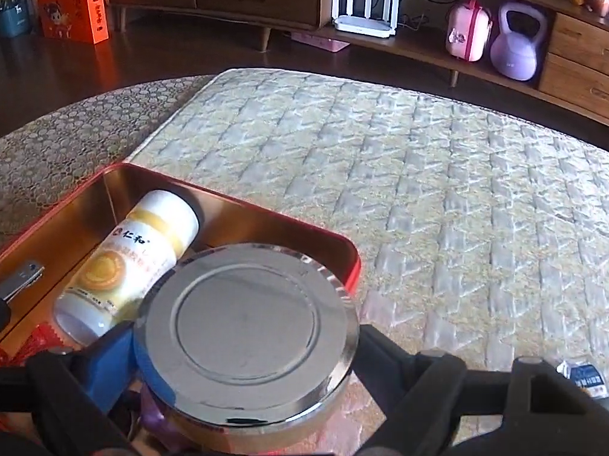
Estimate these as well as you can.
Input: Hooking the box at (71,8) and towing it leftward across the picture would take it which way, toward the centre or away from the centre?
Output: away from the centre
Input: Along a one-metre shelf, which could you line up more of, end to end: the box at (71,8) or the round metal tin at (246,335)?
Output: the round metal tin
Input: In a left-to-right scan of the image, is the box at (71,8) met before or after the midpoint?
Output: before
